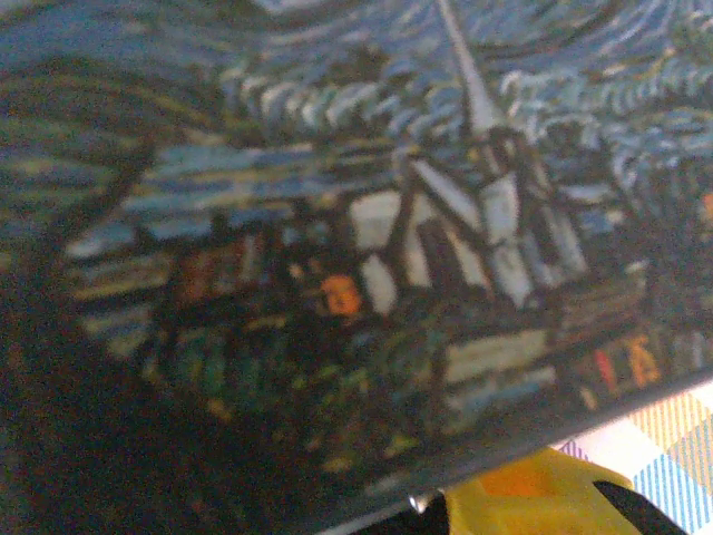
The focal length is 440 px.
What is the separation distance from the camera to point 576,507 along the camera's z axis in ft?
0.184

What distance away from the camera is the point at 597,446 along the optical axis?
68.7 centimetres

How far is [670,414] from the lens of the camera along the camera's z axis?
0.642 m

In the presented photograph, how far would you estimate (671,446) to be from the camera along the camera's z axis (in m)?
0.631

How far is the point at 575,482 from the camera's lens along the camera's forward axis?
6.2cm

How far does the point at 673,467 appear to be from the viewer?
0.622 metres

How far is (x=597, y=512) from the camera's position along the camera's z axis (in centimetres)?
5.5

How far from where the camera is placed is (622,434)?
67.2cm

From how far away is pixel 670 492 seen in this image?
61.5 cm
